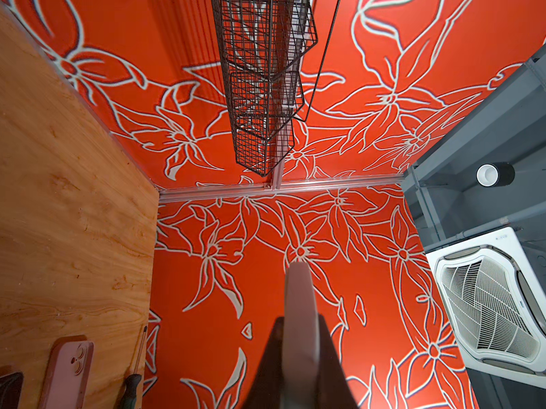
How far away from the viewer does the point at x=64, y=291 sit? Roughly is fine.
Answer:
approx. 39 cm
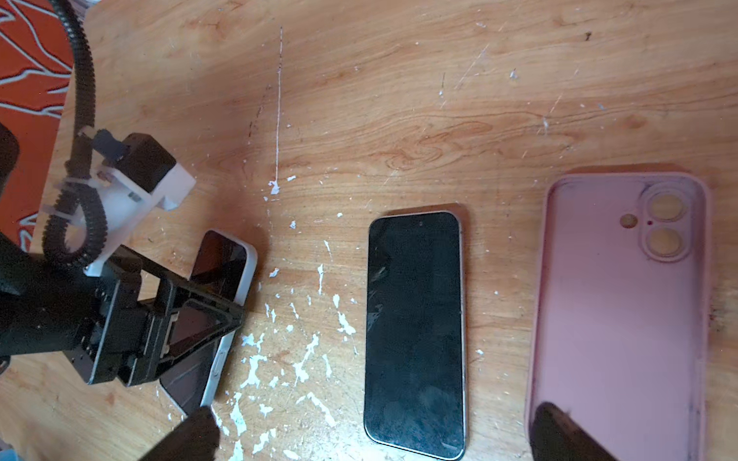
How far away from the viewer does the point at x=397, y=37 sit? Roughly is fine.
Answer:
approx. 28 cm
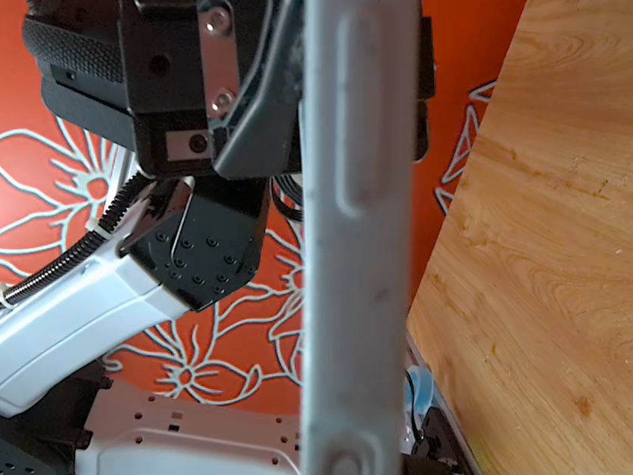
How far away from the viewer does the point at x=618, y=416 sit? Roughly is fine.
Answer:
approx. 34 cm
